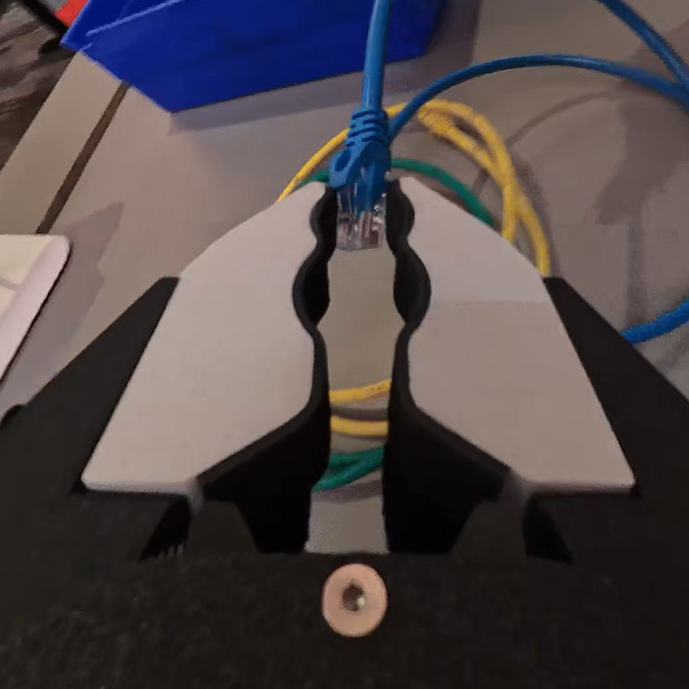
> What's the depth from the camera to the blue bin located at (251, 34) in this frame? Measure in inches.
13.4
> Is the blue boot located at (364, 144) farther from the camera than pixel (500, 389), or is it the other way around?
blue boot located at (364, 144)
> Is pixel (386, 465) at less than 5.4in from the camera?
no
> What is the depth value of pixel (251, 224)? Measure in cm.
10.7
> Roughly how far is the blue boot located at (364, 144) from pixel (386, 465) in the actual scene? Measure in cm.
15.9
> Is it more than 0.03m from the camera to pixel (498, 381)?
yes
